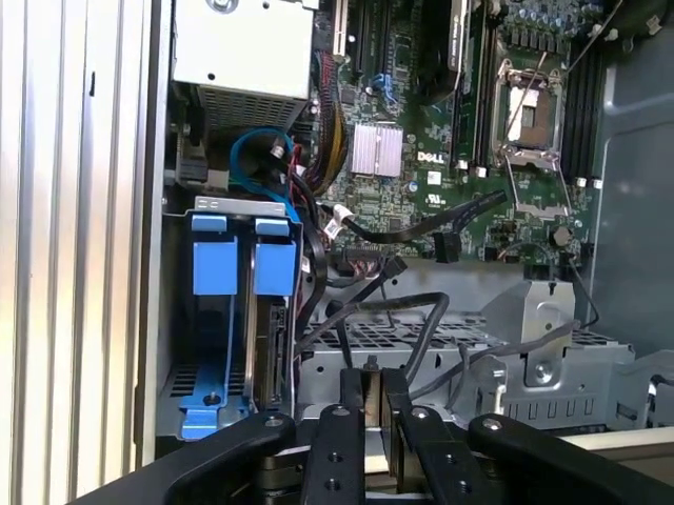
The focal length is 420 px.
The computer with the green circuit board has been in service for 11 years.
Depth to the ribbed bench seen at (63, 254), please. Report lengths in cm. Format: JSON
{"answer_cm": 32.5}
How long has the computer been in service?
11 years
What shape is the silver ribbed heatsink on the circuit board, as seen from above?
Roughly square
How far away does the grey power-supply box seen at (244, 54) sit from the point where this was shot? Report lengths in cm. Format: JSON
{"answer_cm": 19.3}
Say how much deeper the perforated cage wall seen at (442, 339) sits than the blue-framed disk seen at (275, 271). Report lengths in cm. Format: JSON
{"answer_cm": 12.3}
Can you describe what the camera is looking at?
The camera looks down into an open desktop computer case with a green Dell circuit board, a metal power-supply box and many loose cables. Blue plastic brackets sit in a bay on the left, and a ribbed metal surface runs along the left edge. Black gripper parts reach in from the bottom.
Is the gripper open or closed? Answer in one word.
Closed
